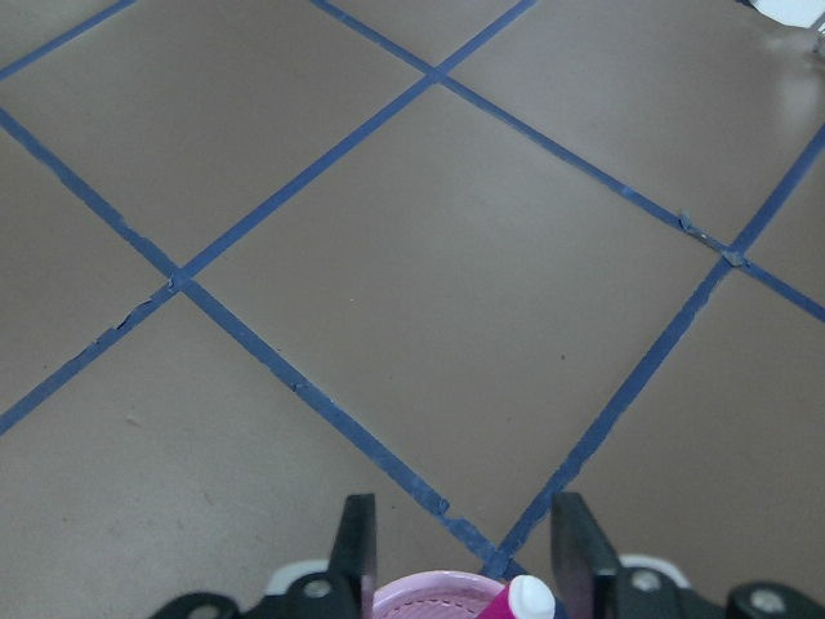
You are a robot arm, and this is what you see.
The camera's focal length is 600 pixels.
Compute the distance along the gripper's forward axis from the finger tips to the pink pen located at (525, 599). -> ~0.6 inches.
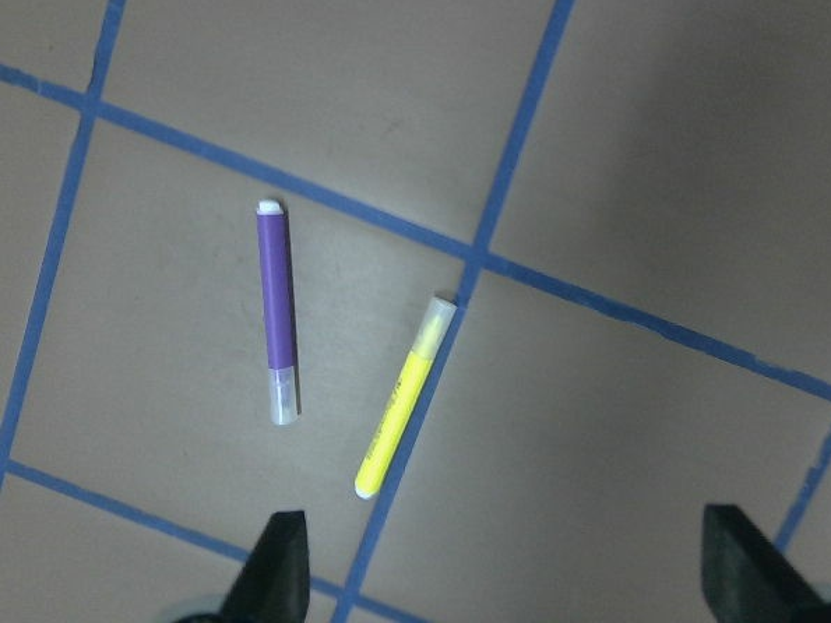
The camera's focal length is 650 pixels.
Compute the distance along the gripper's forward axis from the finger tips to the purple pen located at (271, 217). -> ~8.8 inches.
